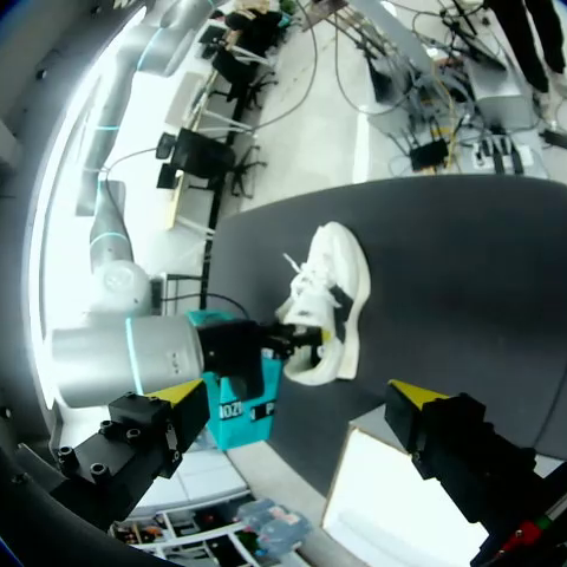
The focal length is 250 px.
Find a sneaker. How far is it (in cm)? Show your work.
Pixel: (330, 288)
Endpoints: (311, 384), (335, 222)
Size in pixels = sqrt((335 - 311)**2 + (384 - 222)**2) = 164 px
Real size ~ 27.7 cm
Distance = focal length * real size / size in pixels = 250 * 27.7 / 164 = 42.2 cm
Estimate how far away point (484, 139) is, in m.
0.654
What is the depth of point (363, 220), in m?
0.434
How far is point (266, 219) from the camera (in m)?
0.709
